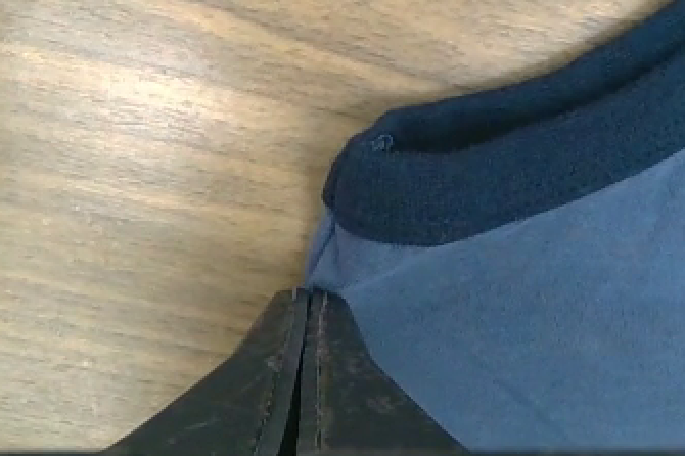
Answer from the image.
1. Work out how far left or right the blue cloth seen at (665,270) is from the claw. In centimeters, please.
Right by 6.9 centimetres.
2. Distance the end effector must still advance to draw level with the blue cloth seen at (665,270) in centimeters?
0.9 centimetres.
